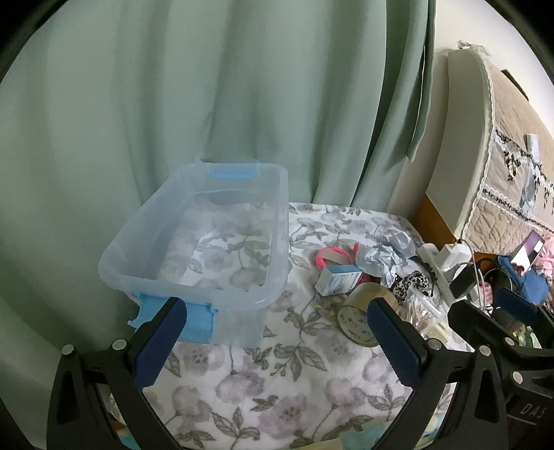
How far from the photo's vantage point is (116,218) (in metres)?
0.341

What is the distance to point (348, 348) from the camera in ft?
0.912

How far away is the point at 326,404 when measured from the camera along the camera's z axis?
211 millimetres

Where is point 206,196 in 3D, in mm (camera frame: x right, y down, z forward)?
(-146, -87, 427)

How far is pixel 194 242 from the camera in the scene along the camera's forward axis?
0.451m

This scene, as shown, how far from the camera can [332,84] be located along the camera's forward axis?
0.370 meters

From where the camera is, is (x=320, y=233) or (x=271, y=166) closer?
(x=271, y=166)

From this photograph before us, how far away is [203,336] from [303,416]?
17.5cm

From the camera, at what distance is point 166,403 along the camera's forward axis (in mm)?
193

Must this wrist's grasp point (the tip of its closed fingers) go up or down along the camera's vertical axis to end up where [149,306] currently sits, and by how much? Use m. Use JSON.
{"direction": "down", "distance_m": 0.034}

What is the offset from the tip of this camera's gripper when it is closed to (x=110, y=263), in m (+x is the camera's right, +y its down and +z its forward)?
(-0.183, -0.006, 0.052)

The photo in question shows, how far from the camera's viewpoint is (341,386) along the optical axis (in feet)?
0.754

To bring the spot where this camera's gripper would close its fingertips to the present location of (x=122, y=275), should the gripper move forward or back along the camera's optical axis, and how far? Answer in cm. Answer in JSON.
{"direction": "forward", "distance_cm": 3.9}

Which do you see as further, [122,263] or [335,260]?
[335,260]

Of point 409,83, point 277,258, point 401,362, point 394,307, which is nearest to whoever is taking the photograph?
point 401,362

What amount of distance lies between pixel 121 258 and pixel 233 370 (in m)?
0.208

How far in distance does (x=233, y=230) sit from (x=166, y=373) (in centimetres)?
34.2

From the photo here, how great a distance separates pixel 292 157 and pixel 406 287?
376 mm

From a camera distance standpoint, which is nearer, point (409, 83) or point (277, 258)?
point (277, 258)

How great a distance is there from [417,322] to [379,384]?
120 millimetres

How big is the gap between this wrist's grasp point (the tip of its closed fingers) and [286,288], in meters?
0.245

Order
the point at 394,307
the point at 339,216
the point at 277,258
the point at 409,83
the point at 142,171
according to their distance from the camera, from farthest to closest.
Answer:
the point at 339,216 → the point at 142,171 → the point at 409,83 → the point at 394,307 → the point at 277,258

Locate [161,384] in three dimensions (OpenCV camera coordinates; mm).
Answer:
(-161, 206, 213)

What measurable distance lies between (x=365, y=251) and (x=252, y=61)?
0.422 metres

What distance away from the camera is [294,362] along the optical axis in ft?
0.859

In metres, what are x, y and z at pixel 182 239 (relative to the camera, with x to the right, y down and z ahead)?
(-0.211, 0.005, 0.454)

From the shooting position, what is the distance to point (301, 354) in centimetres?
27.2
